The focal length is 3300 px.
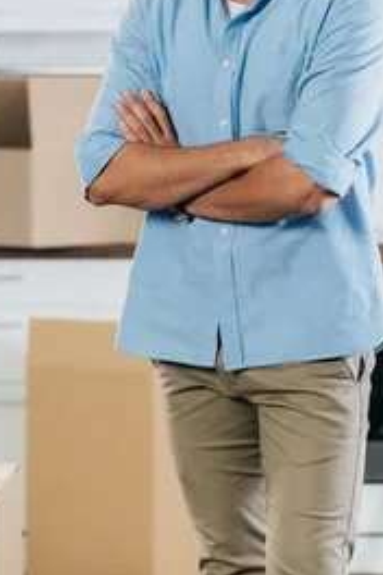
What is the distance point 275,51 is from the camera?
4.51 m

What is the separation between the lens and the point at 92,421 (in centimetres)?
878

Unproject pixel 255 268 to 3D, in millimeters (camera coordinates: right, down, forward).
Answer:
(87, -25, 4492)

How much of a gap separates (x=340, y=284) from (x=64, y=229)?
480cm

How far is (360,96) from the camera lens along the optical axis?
4437mm

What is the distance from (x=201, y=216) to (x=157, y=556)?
13.9 feet

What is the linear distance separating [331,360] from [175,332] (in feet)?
0.80

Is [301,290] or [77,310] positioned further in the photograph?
[77,310]

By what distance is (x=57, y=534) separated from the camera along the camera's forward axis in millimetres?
8879

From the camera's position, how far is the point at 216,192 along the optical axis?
14.7 ft

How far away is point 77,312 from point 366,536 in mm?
1051

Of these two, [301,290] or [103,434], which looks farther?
[103,434]

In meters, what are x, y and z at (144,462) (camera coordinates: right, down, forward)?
(-0.12, 0.46, 8.68)

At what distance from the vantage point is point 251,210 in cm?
443

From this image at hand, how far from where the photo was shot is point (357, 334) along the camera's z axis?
176 inches

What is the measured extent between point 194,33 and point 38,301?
15.7ft

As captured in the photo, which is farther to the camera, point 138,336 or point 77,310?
point 77,310

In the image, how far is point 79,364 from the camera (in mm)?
8834

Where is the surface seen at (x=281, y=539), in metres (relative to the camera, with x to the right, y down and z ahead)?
(0.12, 0.34, 4.43)

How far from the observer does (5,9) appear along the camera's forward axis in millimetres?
10392

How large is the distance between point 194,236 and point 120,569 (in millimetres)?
4259
